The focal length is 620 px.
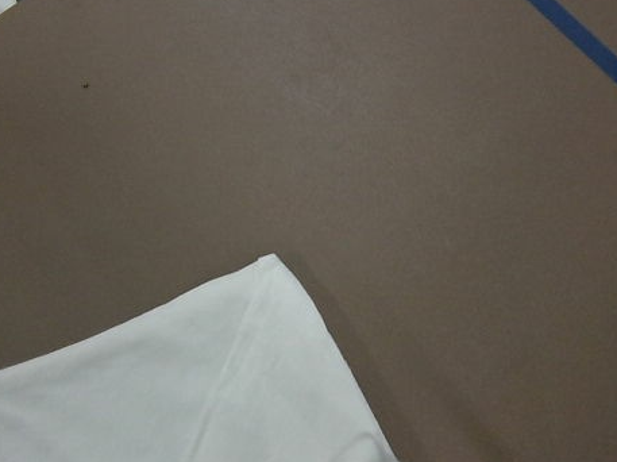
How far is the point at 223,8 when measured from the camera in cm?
34.2

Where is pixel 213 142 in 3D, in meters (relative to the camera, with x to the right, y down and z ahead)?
(-0.049, -0.046, 0.320)

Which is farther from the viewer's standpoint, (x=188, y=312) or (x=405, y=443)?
(x=188, y=312)

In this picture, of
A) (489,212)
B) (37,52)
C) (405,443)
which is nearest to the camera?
(405,443)

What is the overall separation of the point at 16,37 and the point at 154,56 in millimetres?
90

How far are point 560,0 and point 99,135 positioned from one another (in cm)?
24.8

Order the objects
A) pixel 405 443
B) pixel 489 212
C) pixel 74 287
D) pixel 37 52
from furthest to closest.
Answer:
pixel 37 52 → pixel 74 287 → pixel 489 212 → pixel 405 443

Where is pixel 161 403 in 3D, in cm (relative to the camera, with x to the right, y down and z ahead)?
(-6.6, 7.7, 28.5)

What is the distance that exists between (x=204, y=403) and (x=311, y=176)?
0.116m

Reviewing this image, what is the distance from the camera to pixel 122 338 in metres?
0.297

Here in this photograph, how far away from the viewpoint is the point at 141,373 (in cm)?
29.0

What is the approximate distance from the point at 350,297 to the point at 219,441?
84 millimetres

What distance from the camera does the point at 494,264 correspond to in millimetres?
278

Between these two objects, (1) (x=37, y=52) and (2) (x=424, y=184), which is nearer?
(2) (x=424, y=184)

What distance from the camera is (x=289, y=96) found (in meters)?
0.319

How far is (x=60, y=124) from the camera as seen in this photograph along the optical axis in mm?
338

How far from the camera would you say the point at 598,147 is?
0.935 ft

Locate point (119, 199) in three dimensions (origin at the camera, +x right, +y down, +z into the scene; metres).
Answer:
(-0.097, -0.016, 0.319)

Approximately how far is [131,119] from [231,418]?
163 millimetres

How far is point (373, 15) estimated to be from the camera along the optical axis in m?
0.325

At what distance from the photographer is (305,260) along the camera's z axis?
29.3cm

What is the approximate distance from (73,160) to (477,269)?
8.41 inches

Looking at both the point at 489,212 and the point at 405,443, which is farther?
the point at 489,212
